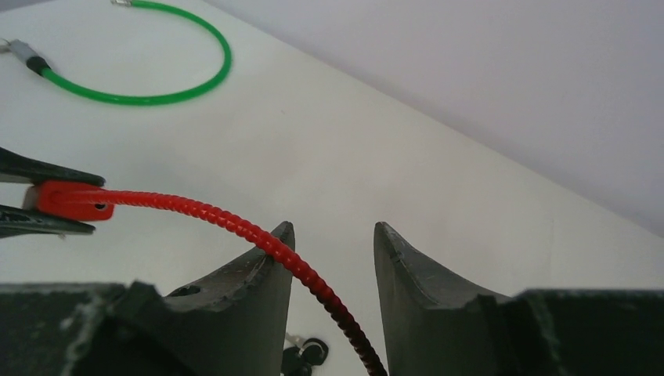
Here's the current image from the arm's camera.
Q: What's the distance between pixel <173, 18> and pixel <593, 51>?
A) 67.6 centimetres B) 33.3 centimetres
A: A) 67.6 centimetres
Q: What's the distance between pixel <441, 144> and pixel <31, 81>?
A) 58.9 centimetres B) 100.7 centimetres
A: A) 58.9 centimetres
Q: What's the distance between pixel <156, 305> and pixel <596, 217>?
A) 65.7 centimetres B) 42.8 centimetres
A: A) 65.7 centimetres
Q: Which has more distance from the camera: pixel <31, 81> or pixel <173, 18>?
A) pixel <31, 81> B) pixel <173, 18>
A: B) pixel <173, 18>
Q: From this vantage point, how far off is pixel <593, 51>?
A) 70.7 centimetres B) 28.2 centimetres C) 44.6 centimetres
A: C) 44.6 centimetres
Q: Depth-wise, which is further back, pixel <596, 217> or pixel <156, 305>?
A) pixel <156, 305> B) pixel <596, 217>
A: B) pixel <596, 217>
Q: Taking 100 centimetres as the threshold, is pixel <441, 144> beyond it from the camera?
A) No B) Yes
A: A) No
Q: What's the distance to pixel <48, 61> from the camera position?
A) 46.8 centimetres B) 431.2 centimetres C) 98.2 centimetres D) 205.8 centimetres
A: A) 46.8 centimetres
